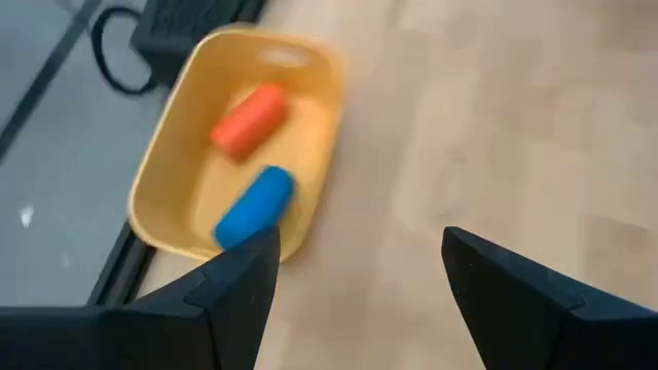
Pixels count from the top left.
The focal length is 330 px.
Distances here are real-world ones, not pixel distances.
distance point (x=300, y=305) and point (x=188, y=163)
12.5 cm
Depth of point (x=433, y=41) from the viewer?
28.5 cm
Could you check which is nearer to the camera, point (x=280, y=215) or point (x=531, y=54)?
point (x=280, y=215)
If I'm looking through this camera, how far away is point (x=384, y=20)?
29.2 cm
Could you work out the distance between point (x=605, y=162) and point (x=280, y=215)?
24.8 cm
So how far is point (x=531, y=54) from point (x=384, y=20)?
12.9 cm
